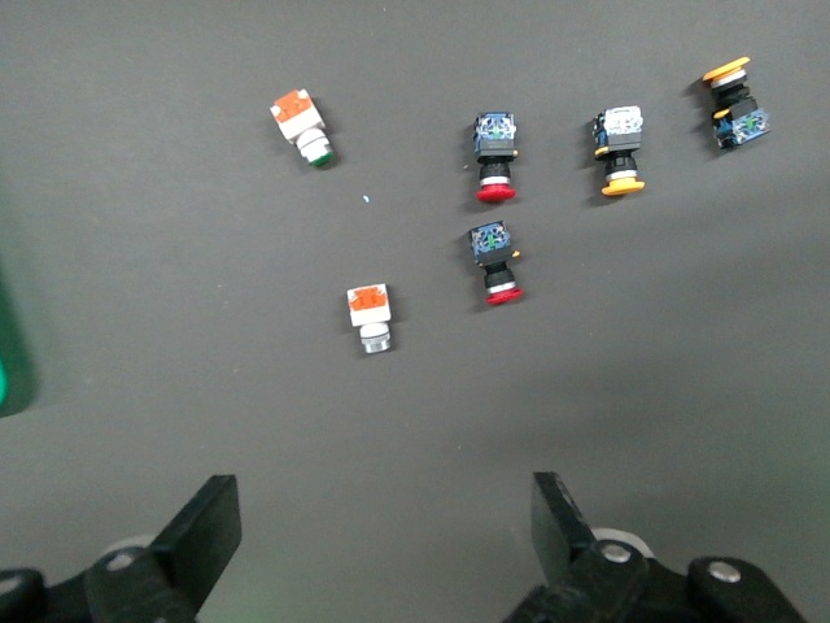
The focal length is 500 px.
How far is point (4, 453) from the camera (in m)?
0.511
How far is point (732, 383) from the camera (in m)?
0.542
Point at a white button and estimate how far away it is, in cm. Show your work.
Location: (301, 122)
Edges: (286, 138), (322, 120)
Apparent span = √((322 − 286)² + (138 − 120)²) = 40 px
Real span ≈ 3.7 cm
Distance from the camera = focal length × real span / apparent span = 500 × 3.7 / 40 = 46.2 cm
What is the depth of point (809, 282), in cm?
53.0
